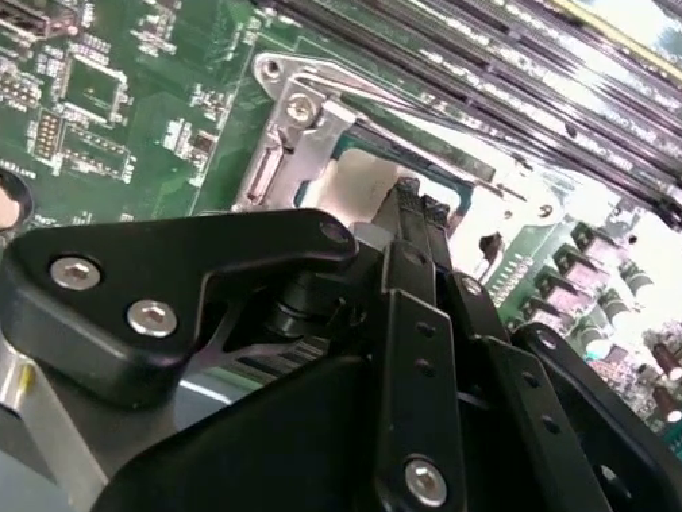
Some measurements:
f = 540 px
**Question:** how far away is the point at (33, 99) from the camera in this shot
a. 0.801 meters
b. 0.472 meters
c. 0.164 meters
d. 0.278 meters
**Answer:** c

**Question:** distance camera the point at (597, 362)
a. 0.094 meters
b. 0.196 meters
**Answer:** b

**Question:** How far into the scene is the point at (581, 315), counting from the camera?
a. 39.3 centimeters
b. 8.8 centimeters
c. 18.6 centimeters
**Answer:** c

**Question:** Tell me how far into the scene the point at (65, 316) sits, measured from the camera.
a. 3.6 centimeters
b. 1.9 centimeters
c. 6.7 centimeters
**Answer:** c

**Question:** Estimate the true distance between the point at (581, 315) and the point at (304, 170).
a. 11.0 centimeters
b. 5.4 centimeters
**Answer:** a

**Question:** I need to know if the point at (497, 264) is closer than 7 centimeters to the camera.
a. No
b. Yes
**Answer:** a

